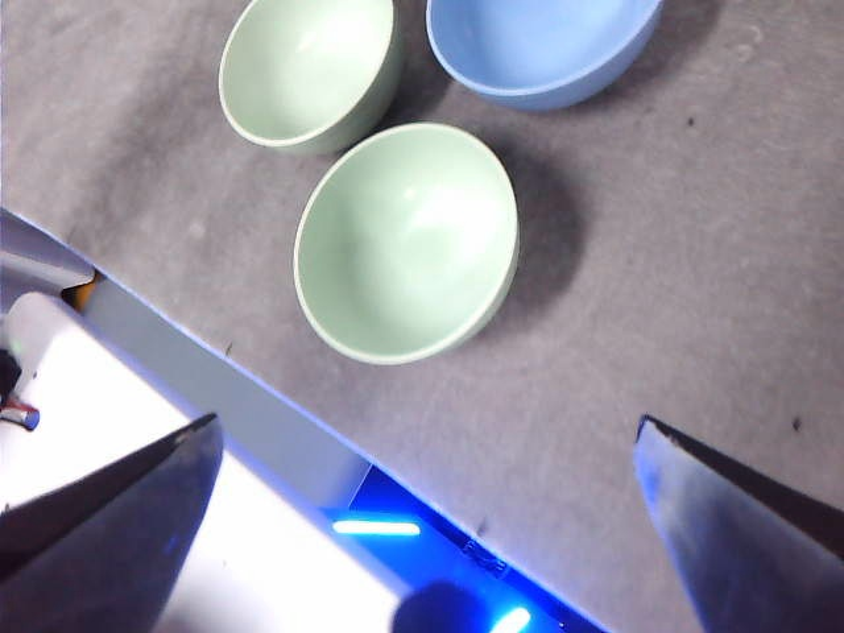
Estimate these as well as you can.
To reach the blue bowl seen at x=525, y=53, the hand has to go right.
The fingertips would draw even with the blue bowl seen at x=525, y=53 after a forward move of 30 centimeters.
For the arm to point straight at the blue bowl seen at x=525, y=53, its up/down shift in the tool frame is 9 centimeters up.
